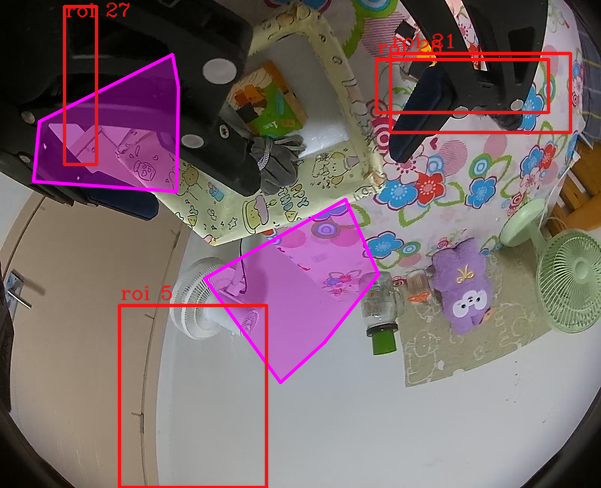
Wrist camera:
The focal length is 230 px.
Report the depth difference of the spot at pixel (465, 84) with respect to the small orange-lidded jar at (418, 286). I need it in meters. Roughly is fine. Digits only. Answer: -0.44
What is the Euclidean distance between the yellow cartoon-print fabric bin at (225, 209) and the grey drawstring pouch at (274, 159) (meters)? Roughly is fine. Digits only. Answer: 0.10
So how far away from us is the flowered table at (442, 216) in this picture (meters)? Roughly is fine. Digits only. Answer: 0.36
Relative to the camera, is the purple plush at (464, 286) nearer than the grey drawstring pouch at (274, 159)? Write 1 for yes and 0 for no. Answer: 0
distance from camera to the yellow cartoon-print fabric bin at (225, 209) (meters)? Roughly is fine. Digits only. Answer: 0.27
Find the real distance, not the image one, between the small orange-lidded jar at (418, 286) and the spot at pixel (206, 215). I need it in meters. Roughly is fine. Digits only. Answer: 0.49
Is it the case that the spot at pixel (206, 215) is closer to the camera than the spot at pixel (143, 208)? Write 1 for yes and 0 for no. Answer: 0
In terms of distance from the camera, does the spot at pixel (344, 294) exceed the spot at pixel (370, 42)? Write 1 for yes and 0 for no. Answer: 1
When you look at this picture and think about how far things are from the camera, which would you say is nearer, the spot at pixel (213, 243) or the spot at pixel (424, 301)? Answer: spot at pixel (213, 243)
